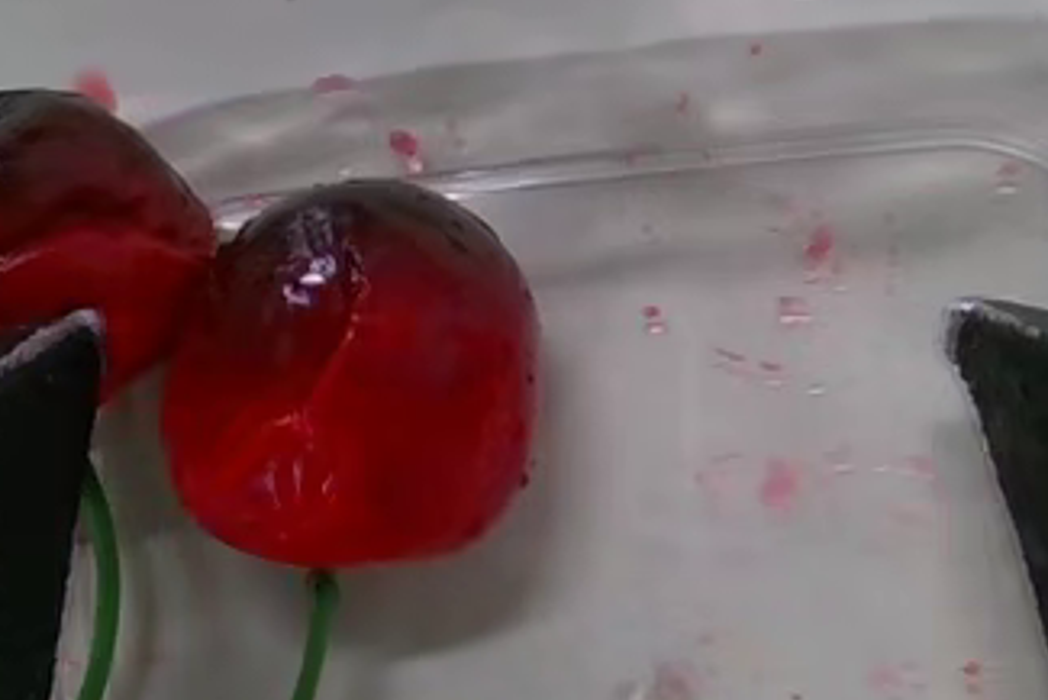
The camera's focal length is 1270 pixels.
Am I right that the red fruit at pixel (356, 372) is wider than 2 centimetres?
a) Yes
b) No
a
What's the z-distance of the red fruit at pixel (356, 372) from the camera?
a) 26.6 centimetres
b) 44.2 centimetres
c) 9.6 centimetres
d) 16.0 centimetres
c
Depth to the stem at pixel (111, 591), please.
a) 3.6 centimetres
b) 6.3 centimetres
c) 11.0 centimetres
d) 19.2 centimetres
c
